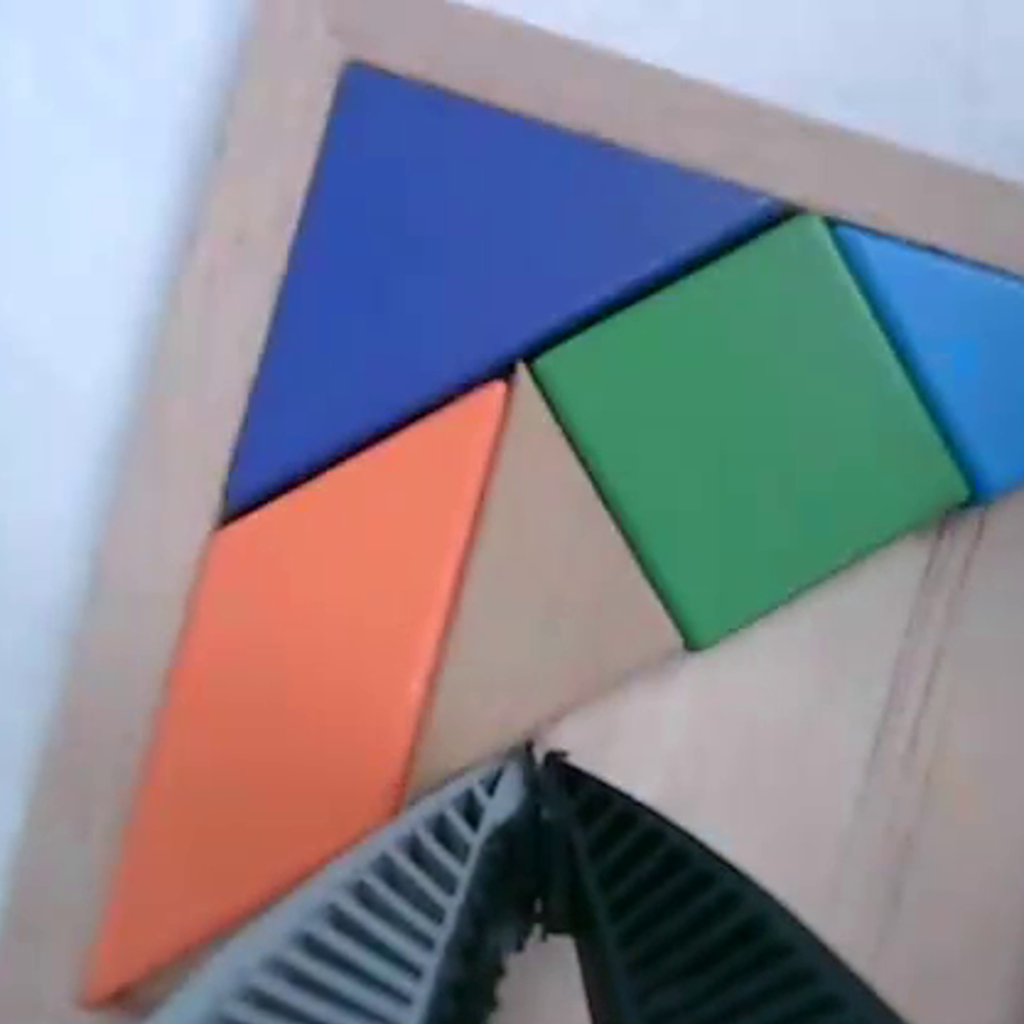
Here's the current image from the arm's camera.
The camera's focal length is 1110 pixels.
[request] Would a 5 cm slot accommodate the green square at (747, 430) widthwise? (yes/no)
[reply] yes
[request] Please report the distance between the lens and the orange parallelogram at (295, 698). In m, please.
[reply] approximately 0.117 m
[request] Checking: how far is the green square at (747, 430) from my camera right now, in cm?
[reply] approximately 12.1 cm
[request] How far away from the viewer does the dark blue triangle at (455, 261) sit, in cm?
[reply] approximately 11.7 cm
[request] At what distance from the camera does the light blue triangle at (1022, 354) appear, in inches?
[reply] approximately 4.9 in
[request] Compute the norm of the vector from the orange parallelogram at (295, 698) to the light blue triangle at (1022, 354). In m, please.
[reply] approximately 0.088 m
